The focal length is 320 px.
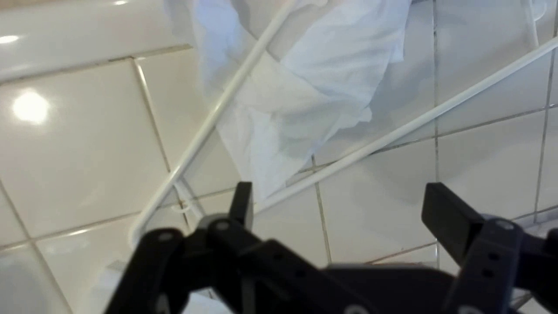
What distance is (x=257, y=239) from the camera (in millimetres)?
107

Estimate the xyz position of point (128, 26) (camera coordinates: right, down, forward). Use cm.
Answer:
(-10.0, -8.6, 21.0)

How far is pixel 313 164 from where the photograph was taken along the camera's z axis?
0.27 meters

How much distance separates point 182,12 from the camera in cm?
21.4

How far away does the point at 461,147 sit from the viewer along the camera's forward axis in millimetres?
288

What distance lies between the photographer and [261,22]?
22.5 centimetres

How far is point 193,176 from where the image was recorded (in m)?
0.25

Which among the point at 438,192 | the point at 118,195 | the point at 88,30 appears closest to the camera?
the point at 438,192

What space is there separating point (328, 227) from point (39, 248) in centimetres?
23.2

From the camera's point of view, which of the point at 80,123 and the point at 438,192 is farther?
the point at 80,123

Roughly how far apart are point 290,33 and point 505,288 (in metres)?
0.20

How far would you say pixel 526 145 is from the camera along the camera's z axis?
30.1cm

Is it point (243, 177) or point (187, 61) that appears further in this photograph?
point (243, 177)

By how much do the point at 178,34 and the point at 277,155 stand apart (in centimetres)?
11.4

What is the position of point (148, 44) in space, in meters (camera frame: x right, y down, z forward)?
(-0.089, -0.076, 0.216)

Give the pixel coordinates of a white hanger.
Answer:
[370, 148]

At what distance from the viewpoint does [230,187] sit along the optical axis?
260 mm

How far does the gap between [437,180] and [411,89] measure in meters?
0.09
